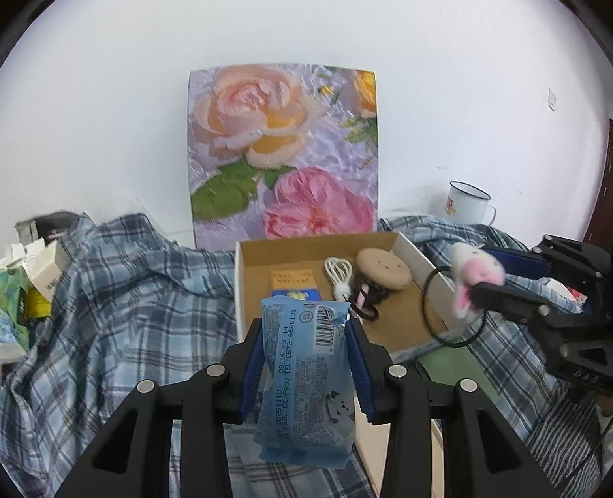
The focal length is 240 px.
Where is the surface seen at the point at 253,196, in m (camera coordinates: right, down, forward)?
(-0.077, -0.076, 0.343)

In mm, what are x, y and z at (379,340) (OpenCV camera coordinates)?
(77, 95, 235)

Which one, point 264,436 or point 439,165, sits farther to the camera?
point 439,165

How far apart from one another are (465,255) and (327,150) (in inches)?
10.76

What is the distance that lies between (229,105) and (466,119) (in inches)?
21.45

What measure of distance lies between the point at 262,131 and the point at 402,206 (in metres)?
0.373

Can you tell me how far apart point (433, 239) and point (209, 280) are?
0.325m

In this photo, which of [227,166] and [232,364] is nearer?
[232,364]

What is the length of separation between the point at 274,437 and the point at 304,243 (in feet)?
0.838

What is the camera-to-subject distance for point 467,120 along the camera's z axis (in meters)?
0.450

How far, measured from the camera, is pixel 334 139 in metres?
0.342

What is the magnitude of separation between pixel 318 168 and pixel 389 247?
0.161 metres

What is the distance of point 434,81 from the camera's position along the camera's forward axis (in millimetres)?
384

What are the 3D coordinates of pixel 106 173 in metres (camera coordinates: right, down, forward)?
(-0.364, -0.143, 0.315)

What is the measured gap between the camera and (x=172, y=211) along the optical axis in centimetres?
40.1

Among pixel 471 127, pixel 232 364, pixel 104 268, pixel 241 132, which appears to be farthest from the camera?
pixel 471 127

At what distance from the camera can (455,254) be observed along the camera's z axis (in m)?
0.134

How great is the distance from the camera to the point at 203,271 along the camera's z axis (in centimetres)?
28.0

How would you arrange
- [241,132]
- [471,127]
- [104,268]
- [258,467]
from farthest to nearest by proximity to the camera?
1. [471,127]
2. [241,132]
3. [104,268]
4. [258,467]

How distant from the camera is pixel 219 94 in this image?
0.288 m

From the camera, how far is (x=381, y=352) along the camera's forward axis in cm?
8.6

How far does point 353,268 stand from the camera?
322 mm

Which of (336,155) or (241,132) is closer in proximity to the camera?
(241,132)
